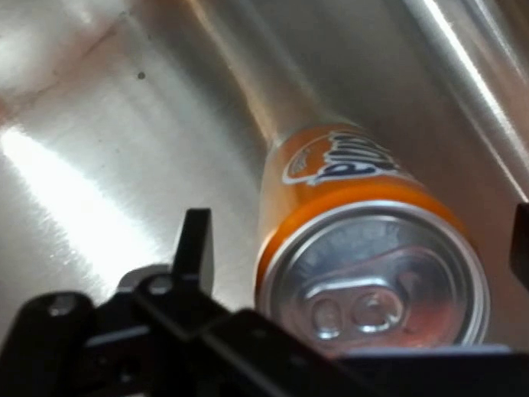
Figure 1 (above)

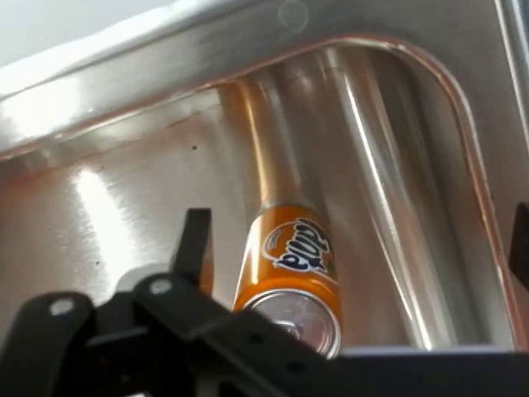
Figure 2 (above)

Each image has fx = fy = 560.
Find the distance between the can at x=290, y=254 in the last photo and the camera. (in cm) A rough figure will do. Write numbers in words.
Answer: Thirty centimetres
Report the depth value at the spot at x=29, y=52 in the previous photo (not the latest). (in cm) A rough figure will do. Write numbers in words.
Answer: Twenty centimetres
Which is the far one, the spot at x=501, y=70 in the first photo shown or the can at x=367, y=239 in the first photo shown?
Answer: The spot at x=501, y=70 in the first photo shown
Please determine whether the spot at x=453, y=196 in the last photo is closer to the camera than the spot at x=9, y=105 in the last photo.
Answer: Nope
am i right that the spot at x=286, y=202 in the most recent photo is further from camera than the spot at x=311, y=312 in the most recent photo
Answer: Yep
